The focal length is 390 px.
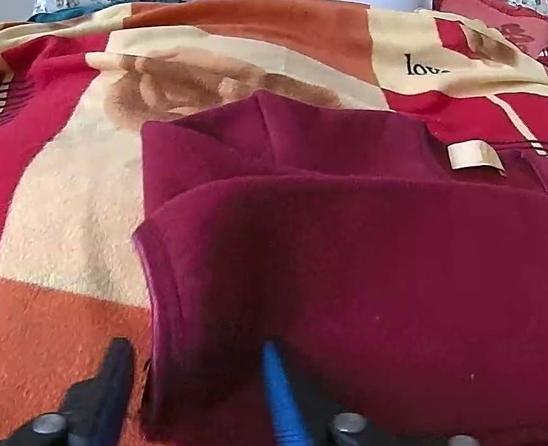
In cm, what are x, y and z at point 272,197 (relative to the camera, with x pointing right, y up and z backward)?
(0.0, 0.8, -12.9)

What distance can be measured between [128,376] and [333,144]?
14.5 centimetres

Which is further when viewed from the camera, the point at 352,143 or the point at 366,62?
the point at 366,62

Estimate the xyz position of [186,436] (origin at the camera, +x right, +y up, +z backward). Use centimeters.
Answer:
(-2.4, -6.3, -10.1)

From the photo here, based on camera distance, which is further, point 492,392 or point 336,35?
point 336,35

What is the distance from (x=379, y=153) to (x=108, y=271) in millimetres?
150

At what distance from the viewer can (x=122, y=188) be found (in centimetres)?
17.3

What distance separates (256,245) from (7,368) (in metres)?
0.12

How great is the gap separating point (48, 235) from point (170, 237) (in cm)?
8.6

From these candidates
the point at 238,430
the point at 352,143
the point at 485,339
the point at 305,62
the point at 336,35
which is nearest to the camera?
the point at 238,430

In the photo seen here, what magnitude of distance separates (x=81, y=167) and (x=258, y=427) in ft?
0.49

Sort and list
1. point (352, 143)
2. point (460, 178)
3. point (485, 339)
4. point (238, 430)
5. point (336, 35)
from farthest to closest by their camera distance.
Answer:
point (336, 35) → point (460, 178) → point (352, 143) → point (485, 339) → point (238, 430)

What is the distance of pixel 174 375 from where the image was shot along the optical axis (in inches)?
3.97

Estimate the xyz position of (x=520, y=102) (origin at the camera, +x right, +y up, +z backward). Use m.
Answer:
(0.261, 0.124, -0.333)

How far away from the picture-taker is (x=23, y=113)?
24.8 centimetres

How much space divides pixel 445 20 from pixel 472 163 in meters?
0.25

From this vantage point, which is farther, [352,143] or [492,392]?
[352,143]

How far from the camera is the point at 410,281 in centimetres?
13.4

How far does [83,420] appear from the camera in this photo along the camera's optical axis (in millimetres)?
68

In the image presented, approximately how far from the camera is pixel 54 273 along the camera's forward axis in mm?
152

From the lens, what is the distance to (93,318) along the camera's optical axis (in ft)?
0.48

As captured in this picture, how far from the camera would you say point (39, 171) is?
17.6 cm

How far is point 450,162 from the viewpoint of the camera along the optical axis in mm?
243
